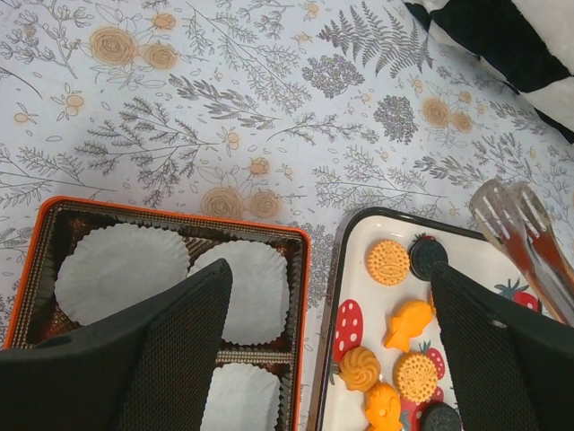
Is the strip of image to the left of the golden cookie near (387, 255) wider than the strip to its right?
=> yes
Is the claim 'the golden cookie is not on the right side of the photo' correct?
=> no
